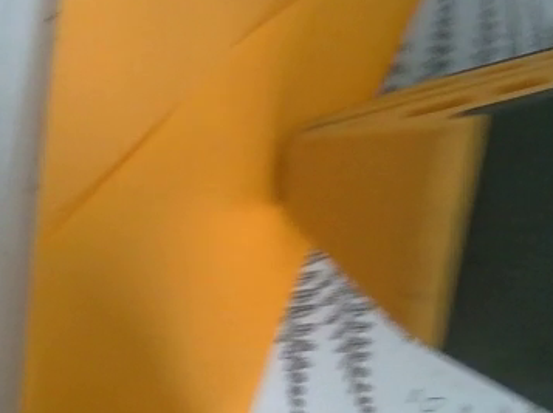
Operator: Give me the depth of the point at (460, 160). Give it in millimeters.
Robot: 84 mm
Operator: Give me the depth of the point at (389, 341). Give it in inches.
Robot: 5.8 in
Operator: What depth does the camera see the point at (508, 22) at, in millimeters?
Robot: 170 mm
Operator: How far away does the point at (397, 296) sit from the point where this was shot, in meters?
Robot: 0.094 m
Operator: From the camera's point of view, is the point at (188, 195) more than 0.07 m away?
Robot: yes
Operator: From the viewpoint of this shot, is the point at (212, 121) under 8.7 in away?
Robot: yes
